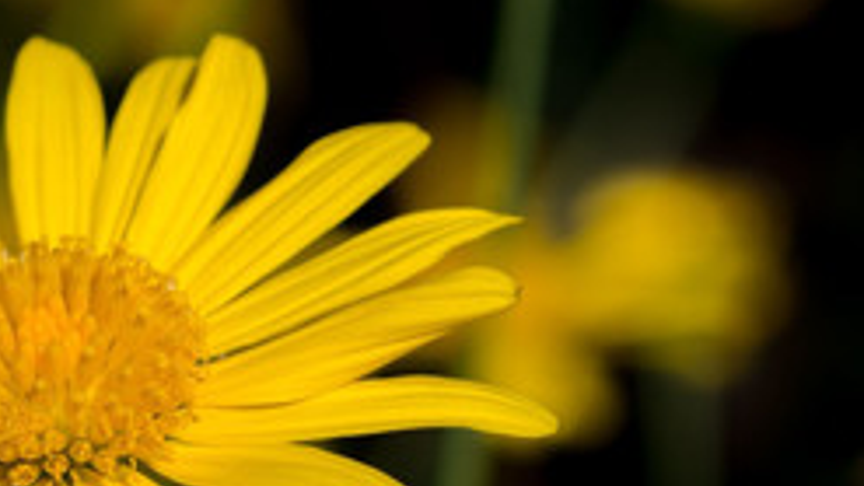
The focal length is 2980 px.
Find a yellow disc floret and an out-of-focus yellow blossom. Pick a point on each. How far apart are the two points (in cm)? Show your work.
Yellow disc floret: at (54, 365), depth ≈ 17.3 cm
Out-of-focus yellow blossom: at (641, 291), depth ≈ 27.8 cm
Offset in the image plane ≈ 5.5 cm
Depth offset = 27.8 − 17.3 = 10.5 cm
Straight-line distance = √(offset in the image plane² + depth offset²) = √(5.5² + 10.5²) = 11.9 cm
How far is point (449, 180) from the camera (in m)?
0.33
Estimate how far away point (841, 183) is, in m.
0.33
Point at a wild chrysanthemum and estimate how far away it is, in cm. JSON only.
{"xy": [68, 410], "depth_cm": 17.0}
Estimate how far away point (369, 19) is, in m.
0.35
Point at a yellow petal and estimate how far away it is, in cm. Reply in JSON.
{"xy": [379, 414], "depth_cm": 16.0}
